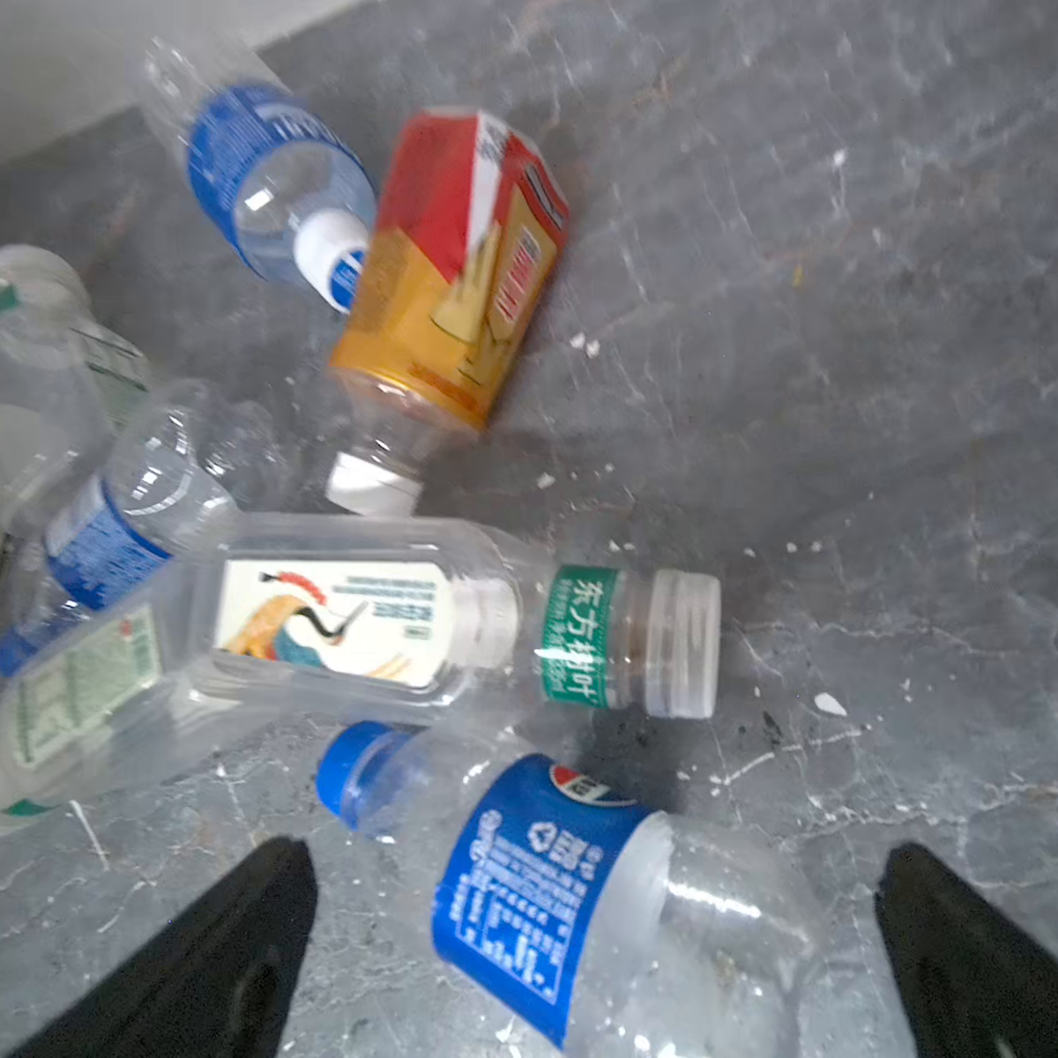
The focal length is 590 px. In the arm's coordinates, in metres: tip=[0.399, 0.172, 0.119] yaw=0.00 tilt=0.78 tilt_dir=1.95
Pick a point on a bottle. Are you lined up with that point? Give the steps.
Bottle: pixel (282, 185)
Spot straight below the gripper: (703, 776)
Gap right in the image: about -0.143 m
Gap up in the image: about 0.205 m
Image right, in the arm's axes = (cos(yaw), sin(yaw)) = (cos(0.00), sin(0.00)) = (1.000, 0.000)
Image up, in the arm's axes = (-sin(yaw), cos(yaw)) = (0.000, 1.000)
Move = gap right * image right + gap up * image up = -0.143 * (1.000, 0.000) + 0.205 * (0.000, 1.000) = (-0.143, 0.205) m
Target = tip + move = (0.399, 0.172) + (-0.143, 0.205) = (0.256, 0.377) m
Length of the move = sqrt((-0.143)^2 + 0.205^2) = 0.250 m
Lined up (within 0.02 m)? 0.250 >= 0.02, so no
